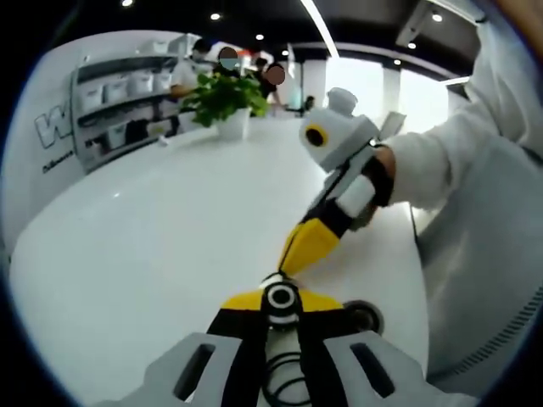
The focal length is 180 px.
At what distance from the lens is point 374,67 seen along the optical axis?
3184 mm

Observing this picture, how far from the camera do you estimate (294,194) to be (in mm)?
292

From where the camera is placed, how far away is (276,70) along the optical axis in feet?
5.496

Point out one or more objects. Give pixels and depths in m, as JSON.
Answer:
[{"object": "potted plant", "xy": [223, 100], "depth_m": 0.579}]

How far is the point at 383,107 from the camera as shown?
3.662 meters

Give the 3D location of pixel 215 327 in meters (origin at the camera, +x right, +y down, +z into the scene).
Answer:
(-0.028, 0.055, 0.065)

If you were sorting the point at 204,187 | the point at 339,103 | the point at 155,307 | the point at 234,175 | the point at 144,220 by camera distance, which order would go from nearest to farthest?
the point at 155,307 → the point at 339,103 → the point at 144,220 → the point at 204,187 → the point at 234,175

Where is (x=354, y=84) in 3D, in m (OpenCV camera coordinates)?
(2.072, -3.286, 3.678)

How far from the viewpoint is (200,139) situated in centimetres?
77.1

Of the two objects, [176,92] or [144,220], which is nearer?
[144,220]

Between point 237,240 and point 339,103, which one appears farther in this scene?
point 237,240

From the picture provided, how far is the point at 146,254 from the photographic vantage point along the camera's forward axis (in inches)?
6.71

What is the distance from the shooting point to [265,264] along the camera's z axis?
0.171m

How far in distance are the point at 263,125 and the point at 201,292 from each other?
3.549ft

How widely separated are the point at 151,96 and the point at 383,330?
8.028 feet

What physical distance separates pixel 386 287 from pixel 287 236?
4.92 inches

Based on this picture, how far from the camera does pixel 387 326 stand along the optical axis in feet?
0.343

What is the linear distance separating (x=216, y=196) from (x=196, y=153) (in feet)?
1.160
